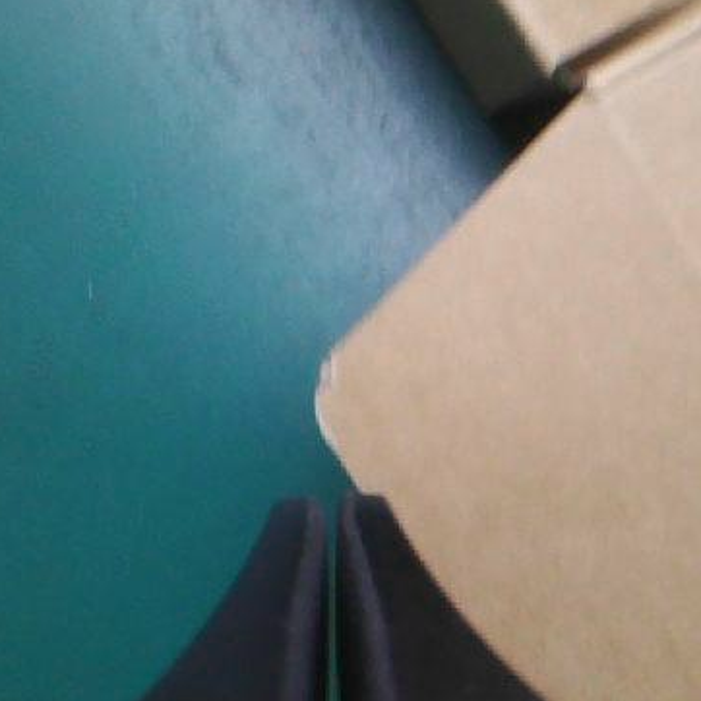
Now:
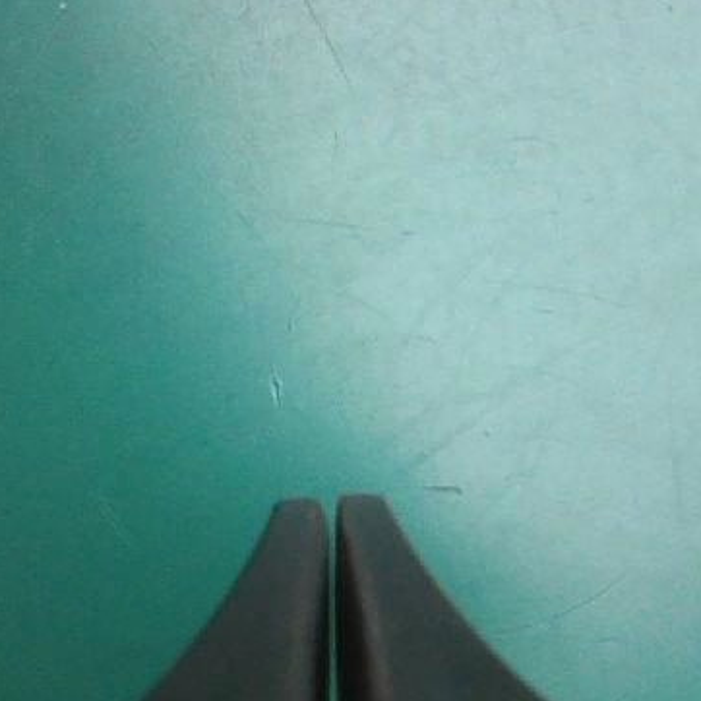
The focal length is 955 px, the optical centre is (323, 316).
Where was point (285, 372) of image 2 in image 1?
hidden
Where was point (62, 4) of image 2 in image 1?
[92, 291]
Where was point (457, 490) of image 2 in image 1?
hidden
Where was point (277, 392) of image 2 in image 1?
hidden
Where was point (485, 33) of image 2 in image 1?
[434, 246]
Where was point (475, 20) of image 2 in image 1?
[424, 236]
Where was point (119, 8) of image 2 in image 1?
[136, 285]
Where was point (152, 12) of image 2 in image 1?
[163, 282]
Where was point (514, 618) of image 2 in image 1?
out of view
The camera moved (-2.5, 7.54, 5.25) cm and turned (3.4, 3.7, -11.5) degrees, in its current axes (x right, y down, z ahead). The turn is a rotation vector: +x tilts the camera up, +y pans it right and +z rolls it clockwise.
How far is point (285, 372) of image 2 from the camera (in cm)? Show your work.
Same point in image 1: hidden, so can't triangulate
Depth ≈ 24.1 cm
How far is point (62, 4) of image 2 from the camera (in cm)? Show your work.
Same point in image 1: (92, 291)
Lens distortion: small
Without the rotation = (92, 291) rotated by (-3.4, -3.7, 11.5) degrees = (30, 295)
Shift in y = 295 − 4 = 291 px
Pixels from centre = 295 − 316 = -21 px
Depth = (focal length × move down − pixels from centre × move ahead) / shift = (955 × 7.54 − (-21) × 5.25) / 291 = (7200.7 − (-110.25)) / 291 = 7310.95 / 291 = 25.1 cm
